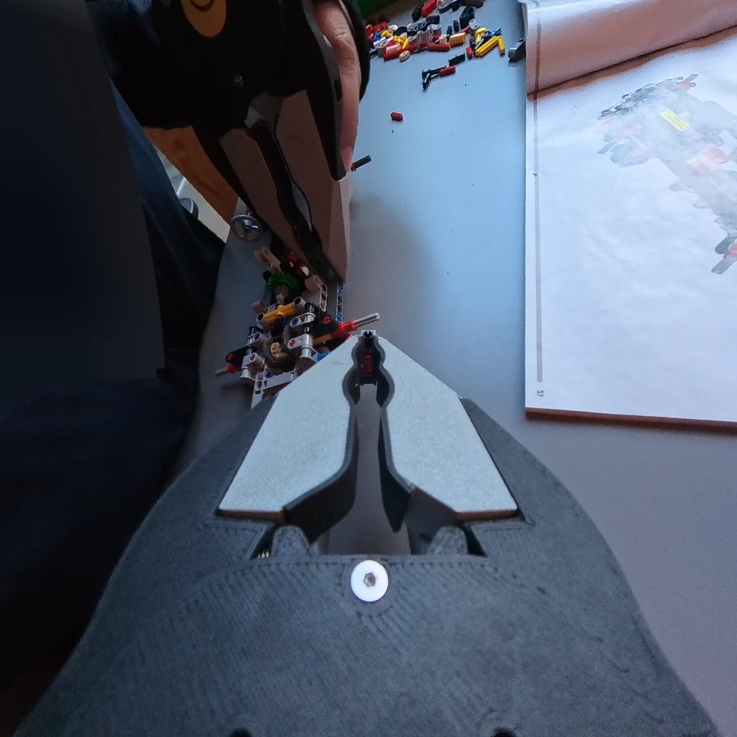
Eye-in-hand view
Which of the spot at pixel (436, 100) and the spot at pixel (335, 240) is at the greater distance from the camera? spot at pixel (436, 100)
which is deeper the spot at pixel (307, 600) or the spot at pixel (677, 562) spot at pixel (677, 562)
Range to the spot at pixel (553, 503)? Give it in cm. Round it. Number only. 7
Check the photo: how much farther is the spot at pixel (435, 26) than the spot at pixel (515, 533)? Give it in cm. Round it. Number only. 29
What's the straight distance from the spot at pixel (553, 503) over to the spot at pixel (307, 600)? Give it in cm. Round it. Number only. 5
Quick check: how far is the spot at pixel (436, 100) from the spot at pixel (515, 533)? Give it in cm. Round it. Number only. 38
